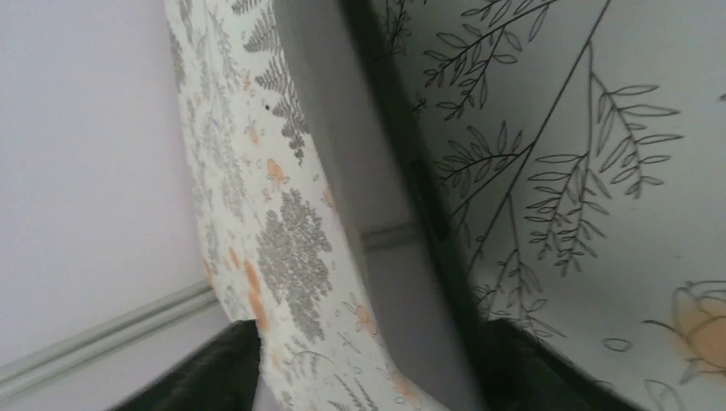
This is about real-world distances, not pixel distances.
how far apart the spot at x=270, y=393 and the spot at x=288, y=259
27.4 cm
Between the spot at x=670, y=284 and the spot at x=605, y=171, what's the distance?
2.7 cm
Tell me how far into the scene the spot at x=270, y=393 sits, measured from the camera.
43.3 cm
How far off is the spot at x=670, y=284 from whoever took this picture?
7.6 cm
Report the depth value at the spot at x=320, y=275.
20.9 cm
